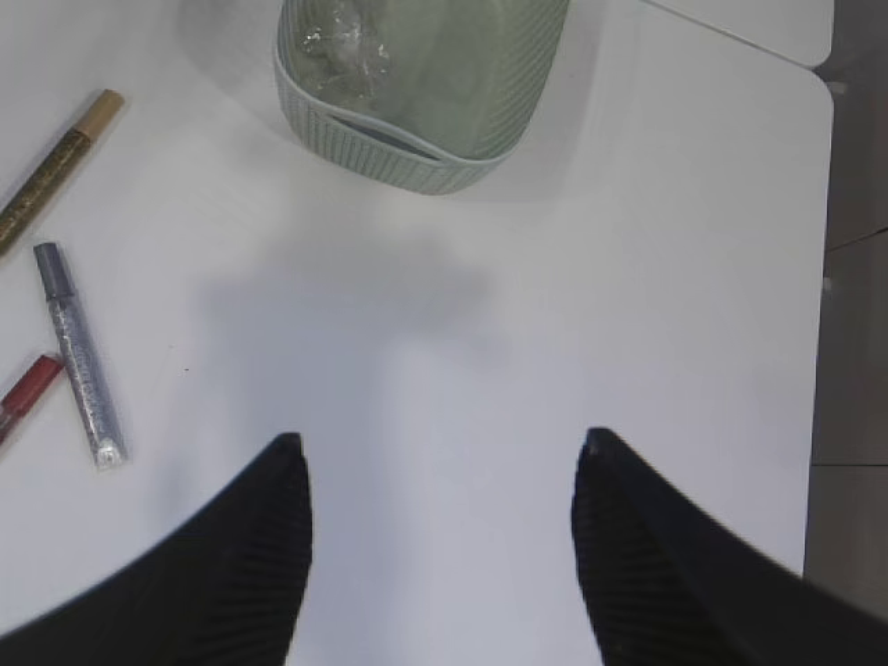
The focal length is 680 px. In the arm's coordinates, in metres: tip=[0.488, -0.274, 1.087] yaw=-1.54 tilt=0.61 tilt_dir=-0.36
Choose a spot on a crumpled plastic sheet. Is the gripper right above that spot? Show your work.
Crumpled plastic sheet: at (340, 42)
Spot straight below the gripper: (301, 415)
Gap right in the picture ~ 0.018 m
Gap up in the picture ~ 0.231 m
Picture right, in the arm's axes = (cos(yaw), sin(yaw)) = (cos(-1.54), sin(-1.54)) = (0.031, -1.000)
Picture up, in the arm's axes = (-sin(yaw), cos(yaw)) = (1.000, 0.031)
Move = gap right * picture right + gap up * picture up = 0.018 * (0.031, -1.000) + 0.231 * (1.000, 0.031) = (0.232, -0.011) m
Target = tip + move = (0.488, -0.274) + (0.232, -0.011) = (0.720, -0.285) m
Length of the move = sqrt(0.232**2 + (-0.011)**2) = 0.232 m
Lined up (within 0.02 m)? 0.232 >= 0.02, so no
